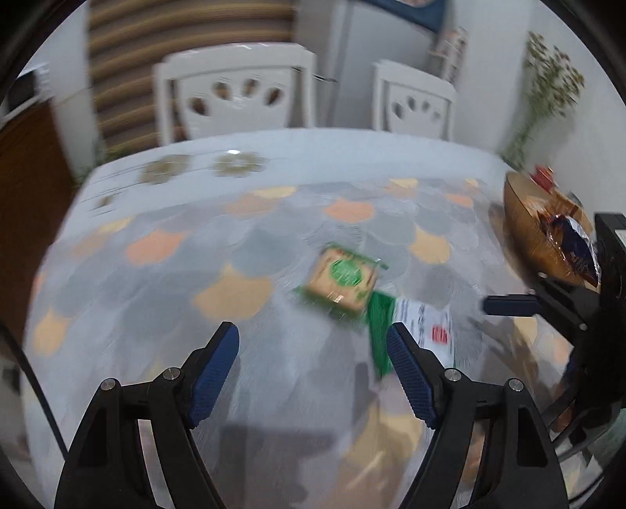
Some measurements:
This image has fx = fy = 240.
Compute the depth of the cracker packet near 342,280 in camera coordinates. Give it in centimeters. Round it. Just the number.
16
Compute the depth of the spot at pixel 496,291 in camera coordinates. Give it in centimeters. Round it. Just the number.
19
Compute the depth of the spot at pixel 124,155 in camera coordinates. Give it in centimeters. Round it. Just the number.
107
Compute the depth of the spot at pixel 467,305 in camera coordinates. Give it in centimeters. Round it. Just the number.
18
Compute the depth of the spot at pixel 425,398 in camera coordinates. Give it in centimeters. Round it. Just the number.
7
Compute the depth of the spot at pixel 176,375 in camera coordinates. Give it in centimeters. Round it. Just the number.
7
